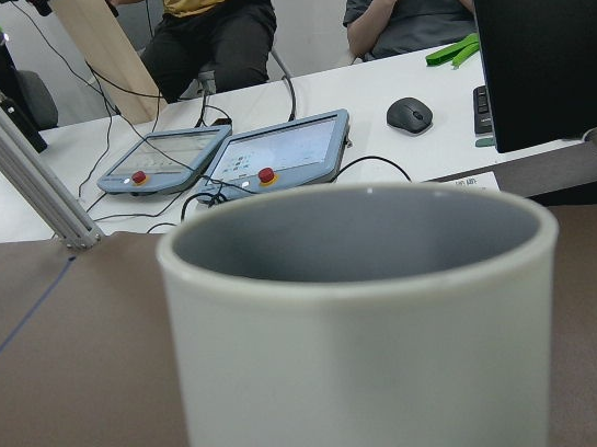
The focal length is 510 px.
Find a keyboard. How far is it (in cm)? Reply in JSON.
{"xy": [480, 126], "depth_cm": 86.6}
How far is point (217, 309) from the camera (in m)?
0.090
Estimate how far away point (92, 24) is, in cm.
134.8
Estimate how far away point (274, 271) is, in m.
0.147
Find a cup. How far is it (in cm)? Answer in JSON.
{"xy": [346, 314], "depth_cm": 8.4}
